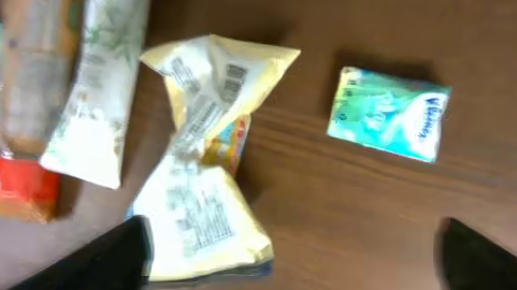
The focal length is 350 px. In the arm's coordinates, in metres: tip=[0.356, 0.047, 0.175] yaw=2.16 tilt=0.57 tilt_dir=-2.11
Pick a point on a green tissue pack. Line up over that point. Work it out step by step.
Green tissue pack: pixel (389, 113)
Spot straight below the gripper: (354, 170)
Gap right in the image ≈ 0.026 m
Gap up in the image ≈ 0.042 m
Image right, in the arm's axes = (cos(yaw), sin(yaw)) = (cos(2.16), sin(2.16)) = (-0.556, 0.831)
Image up, in the arm's axes = (-sin(yaw), cos(yaw)) = (-0.831, -0.556)
Move = gap right · image right + gap up · image up = 0.026 · (-0.556, 0.831) + 0.042 · (-0.831, -0.556) = (-0.049, -0.002) m
Goal = tip + move = (0.356, 0.047) + (-0.049, -0.002) = (0.307, 0.045) m
Length of the move = √((-0.049)² + (-0.002)²) = 0.049 m
Lined up before moving (within 0.02 m)? 0.049 ≥ 0.02, so no
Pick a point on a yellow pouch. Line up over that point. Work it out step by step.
Yellow pouch: pixel (204, 173)
Spot straight below the gripper: (354, 170)
Gap right in the image ≈ -0.090 m
Gap up in the image ≈ 0.002 m
Image right, in the arm's axes = (cos(yaw), sin(yaw)) = (cos(2.16), sin(2.16)) = (-0.556, 0.831)
Image up, in the arm's axes = (-sin(yaw), cos(yaw)) = (-0.831, -0.556)
Move = gap right · image right + gap up · image up = -0.090 · (-0.556, 0.831) + 0.002 · (-0.831, -0.556) = (0.048, -0.076) m
Goal = tip + move = (0.356, 0.047) + (0.048, -0.076) = (0.404, -0.029) m
Length of the move = √(0.048² + (-0.076)²) = 0.090 m
Lined up before moving (within 0.02 m)? 0.090 ≥ 0.02, so no
